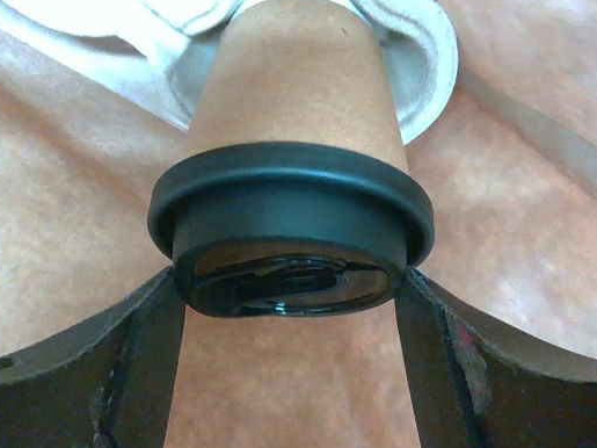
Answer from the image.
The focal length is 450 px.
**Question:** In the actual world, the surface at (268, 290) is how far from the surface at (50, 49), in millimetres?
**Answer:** ~179 millimetres.

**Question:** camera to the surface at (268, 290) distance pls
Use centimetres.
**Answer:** ~14.7 centimetres.

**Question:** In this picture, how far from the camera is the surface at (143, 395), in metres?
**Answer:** ~0.104 metres.

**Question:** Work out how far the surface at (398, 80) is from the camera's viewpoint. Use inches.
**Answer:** ~8.9 inches.

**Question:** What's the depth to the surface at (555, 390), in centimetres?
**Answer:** ~5.9 centimetres.

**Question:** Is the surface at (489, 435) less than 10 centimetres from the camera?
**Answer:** Yes.

